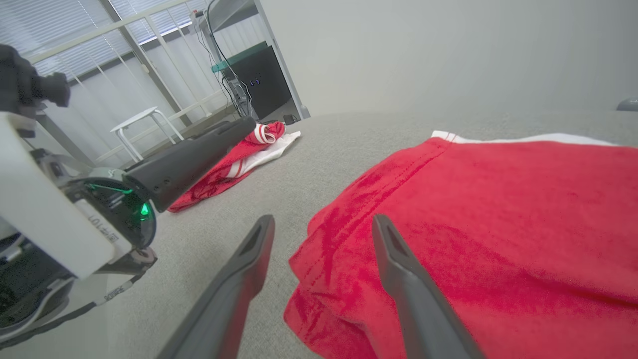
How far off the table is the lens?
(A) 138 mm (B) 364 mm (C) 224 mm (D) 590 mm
A
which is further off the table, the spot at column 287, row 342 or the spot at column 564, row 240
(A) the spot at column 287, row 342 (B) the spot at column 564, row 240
B
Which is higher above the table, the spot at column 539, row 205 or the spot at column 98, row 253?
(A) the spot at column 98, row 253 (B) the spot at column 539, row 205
A
